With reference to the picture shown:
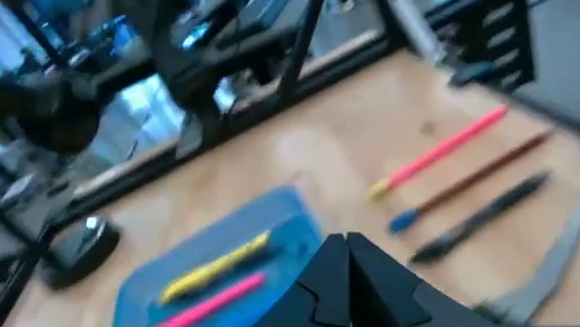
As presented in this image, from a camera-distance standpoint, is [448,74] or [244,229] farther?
[448,74]

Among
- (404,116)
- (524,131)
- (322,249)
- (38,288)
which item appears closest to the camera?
(322,249)

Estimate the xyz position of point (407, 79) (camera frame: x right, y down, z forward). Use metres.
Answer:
(0.178, -0.127, 0.578)

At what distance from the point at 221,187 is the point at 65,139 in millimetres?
233

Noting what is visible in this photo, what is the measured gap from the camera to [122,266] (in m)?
0.524

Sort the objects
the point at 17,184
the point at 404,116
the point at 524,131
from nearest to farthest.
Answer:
the point at 524,131, the point at 404,116, the point at 17,184

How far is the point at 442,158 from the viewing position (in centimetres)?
39.4

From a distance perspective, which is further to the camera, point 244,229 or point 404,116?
point 404,116

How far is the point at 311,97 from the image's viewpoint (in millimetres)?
685

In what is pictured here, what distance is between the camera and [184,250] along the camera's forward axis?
41.2cm

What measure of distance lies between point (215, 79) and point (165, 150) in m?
0.187

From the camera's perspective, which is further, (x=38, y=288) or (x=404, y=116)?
(x=38, y=288)

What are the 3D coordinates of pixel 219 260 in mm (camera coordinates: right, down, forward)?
(-76, 105, 414)

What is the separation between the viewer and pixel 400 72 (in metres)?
0.608

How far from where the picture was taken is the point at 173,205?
1.952ft

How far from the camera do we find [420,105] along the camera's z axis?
0.499 metres

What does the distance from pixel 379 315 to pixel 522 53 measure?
74.1cm

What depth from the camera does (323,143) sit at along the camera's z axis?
537mm

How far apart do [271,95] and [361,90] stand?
0.575 feet

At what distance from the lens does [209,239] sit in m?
0.414

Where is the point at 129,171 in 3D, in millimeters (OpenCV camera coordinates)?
(-314, 17, 760)

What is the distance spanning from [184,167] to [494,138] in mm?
513

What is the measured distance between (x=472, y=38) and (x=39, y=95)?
0.661 metres
